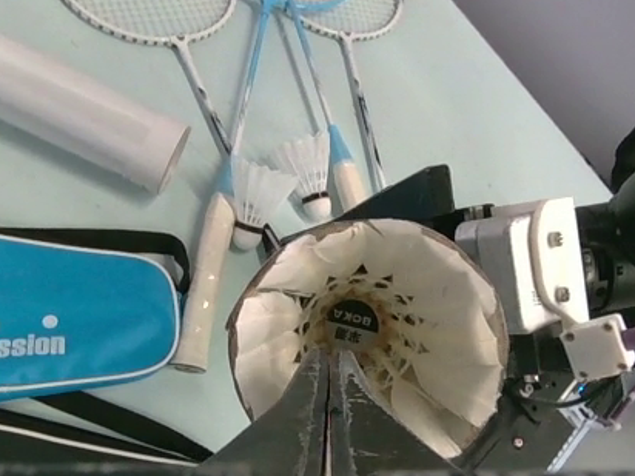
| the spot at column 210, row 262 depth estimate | 0.52 meters |
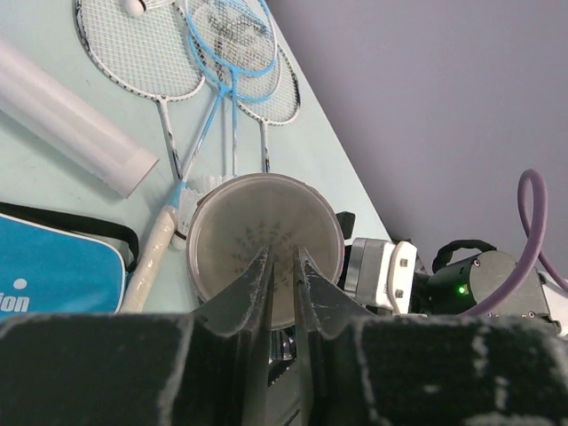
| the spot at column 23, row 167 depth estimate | 0.39 meters |
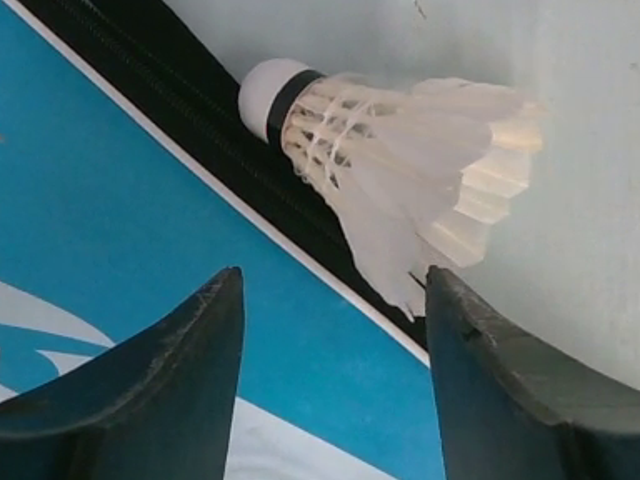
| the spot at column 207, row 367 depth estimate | 0.11 meters |
